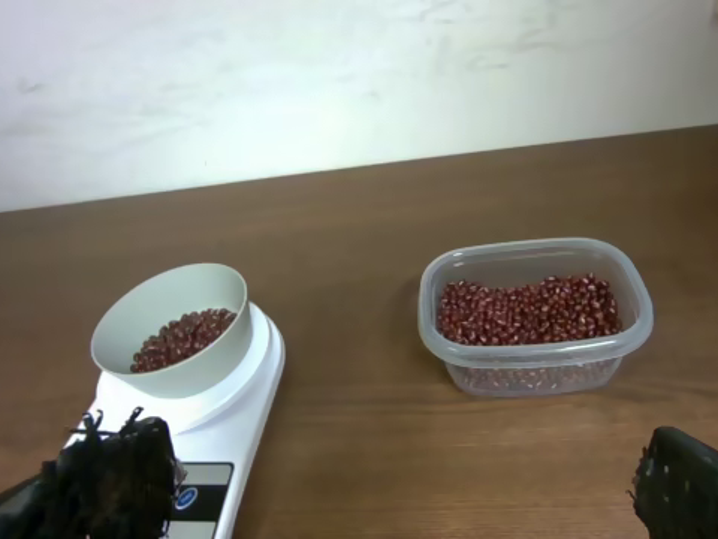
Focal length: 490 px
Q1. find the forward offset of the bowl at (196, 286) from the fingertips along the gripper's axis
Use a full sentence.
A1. The along-axis distance from the fingertips to the bowl at (196, 286) works out to 12.0 inches.

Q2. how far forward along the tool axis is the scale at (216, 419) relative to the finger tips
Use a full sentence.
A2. The forward offset of the scale from the gripper's fingertips along the gripper's axis is 8.4 inches.

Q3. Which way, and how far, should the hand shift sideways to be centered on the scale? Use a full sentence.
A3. The TCP must translate sideways to align with the scale, by 5.9 inches left.

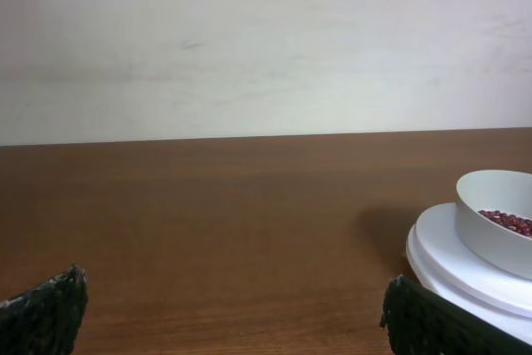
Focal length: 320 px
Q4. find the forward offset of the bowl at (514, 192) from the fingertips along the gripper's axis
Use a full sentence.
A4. The along-axis distance from the fingertips to the bowl works out to 8.3 inches.

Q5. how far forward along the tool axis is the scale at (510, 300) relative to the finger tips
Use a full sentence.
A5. The forward offset of the scale from the gripper's fingertips along the gripper's axis is 4.4 inches.

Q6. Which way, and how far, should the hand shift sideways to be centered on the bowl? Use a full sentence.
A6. The TCP must translate sideways to align with the bowl, by 10.9 inches right.

